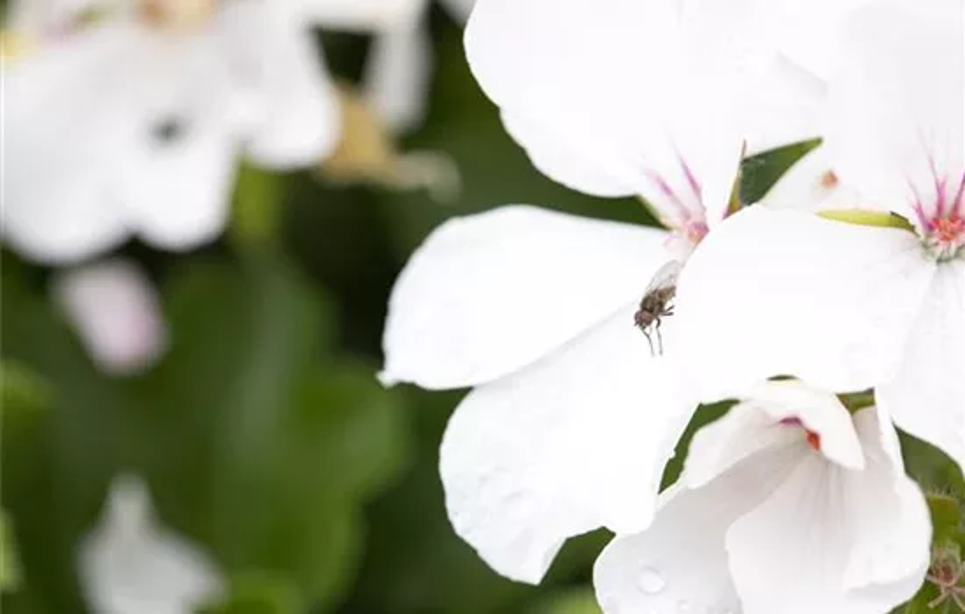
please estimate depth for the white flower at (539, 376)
19.9 centimetres

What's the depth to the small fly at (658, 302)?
19.1 centimetres

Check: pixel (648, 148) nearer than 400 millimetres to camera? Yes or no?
yes

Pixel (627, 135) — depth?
19.7 centimetres

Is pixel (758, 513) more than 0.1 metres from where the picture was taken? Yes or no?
yes

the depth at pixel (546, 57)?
19.7 centimetres

